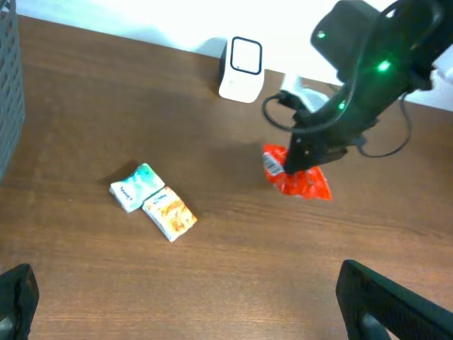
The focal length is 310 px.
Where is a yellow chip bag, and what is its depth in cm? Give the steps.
Pixel: (164, 207)
Edge pixels: (154, 195), (185, 231)
Span in pixels = sqrt((185 - 154)^2 + (231 - 195)^2) = 48 px
Actual span ≈ 7.6 cm
Distance = focal length * actual span / span in pixels = 310 * 7.6 / 48 = 49.1 cm
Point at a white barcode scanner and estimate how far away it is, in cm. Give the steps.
Pixel: (242, 71)
Edge pixels: (240, 101), (243, 38)
Span in pixels = sqrt((243 - 240)^2 + (101 - 38)^2) = 63 px
Actual span ≈ 13.6 cm
Distance = focal length * actual span / span in pixels = 310 * 13.6 / 63 = 66.9 cm
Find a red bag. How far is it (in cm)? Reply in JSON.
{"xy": [305, 184], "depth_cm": 48.7}
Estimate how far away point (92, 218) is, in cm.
47.6
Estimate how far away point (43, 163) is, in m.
0.501
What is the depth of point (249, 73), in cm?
65.2
